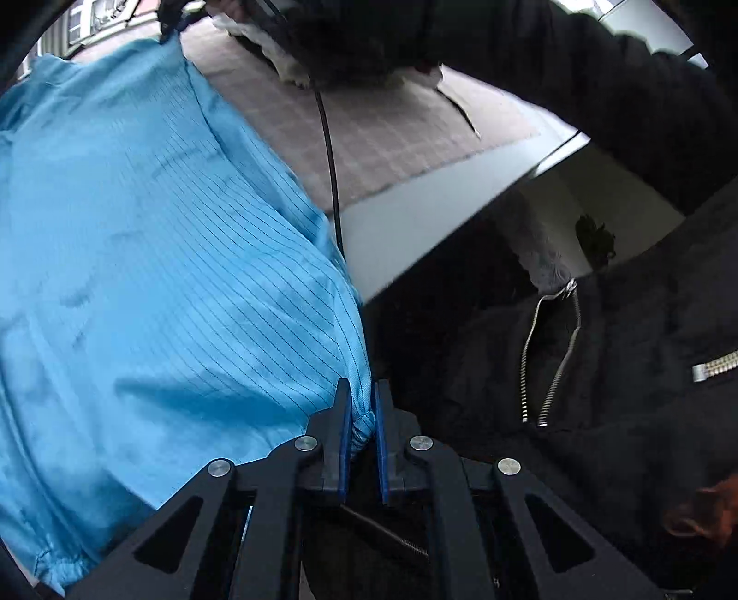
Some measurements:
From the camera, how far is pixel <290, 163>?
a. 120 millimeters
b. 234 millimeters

b

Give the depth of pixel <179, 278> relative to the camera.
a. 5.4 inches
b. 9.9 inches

a

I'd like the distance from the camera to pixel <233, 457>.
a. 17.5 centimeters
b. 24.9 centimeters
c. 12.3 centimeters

c

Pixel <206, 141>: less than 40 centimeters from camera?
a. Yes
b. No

a

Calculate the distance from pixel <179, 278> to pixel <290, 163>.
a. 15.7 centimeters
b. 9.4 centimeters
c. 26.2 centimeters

a

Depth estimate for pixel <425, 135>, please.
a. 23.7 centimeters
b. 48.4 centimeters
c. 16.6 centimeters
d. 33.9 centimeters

d

